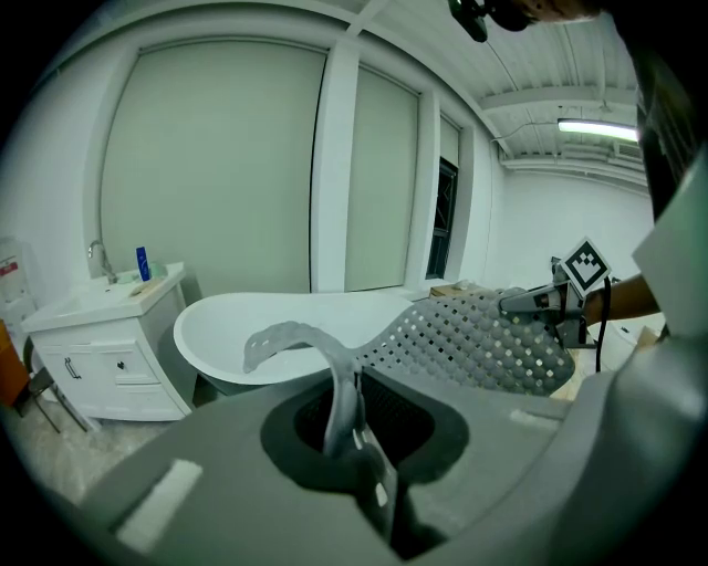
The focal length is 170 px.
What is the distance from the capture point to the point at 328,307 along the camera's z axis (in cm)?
85.7

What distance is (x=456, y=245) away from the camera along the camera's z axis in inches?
63.37

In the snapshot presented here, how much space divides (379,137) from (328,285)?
1118 mm

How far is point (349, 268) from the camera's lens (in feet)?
3.855

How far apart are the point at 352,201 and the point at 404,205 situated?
0.489 m

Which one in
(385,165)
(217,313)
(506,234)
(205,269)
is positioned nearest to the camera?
(217,313)

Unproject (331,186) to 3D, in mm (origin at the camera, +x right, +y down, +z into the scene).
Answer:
(-146, -566, 882)

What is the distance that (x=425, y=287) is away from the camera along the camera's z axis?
1.457m

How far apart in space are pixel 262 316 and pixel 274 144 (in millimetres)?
962

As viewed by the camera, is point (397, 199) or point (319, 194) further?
point (397, 199)

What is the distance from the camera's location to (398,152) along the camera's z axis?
1.070m

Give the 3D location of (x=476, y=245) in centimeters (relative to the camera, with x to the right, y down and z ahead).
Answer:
(134.0, -42.4, 161.6)

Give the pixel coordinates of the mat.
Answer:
[475, 343]

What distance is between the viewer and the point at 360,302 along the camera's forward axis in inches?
37.53

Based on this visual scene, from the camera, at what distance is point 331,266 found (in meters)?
1.040

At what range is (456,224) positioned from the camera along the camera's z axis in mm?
1571

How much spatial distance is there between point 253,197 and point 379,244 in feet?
2.980

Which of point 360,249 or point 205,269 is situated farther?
point 360,249
